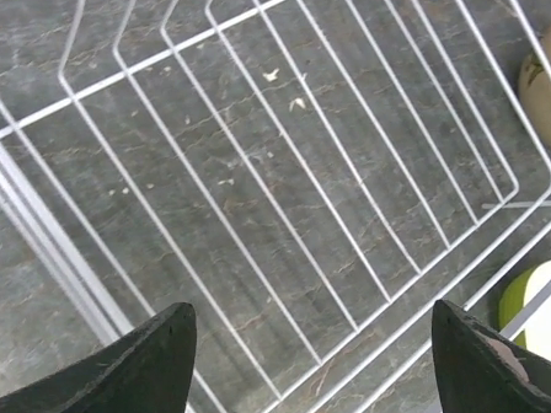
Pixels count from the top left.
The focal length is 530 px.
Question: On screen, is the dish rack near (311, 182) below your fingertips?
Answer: nope

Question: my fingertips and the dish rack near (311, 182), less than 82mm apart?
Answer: nope

